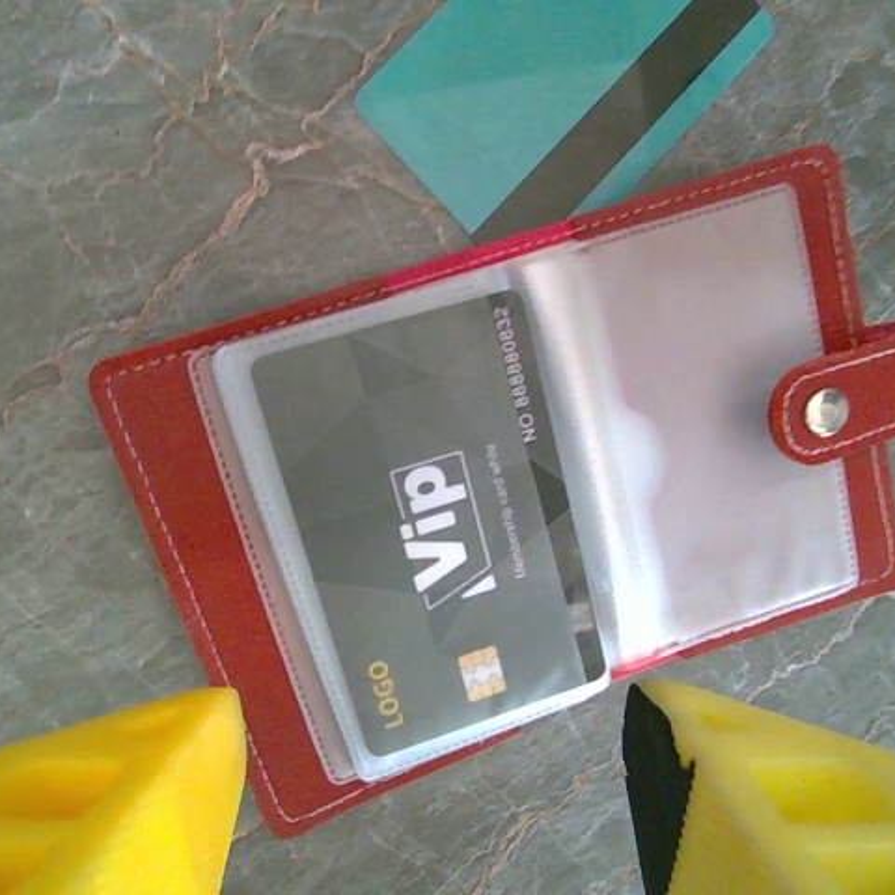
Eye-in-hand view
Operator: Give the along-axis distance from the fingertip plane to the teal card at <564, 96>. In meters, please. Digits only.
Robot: 0.101
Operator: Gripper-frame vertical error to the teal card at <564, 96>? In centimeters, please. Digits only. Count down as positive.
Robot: -7.2
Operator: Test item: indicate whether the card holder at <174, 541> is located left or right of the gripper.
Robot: left
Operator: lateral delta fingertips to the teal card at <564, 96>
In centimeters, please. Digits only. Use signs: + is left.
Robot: -2.7
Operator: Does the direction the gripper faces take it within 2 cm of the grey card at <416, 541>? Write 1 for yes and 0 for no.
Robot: 1
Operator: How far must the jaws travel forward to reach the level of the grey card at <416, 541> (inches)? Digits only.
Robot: 2.1
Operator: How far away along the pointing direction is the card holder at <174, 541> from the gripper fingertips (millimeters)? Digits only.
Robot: 47
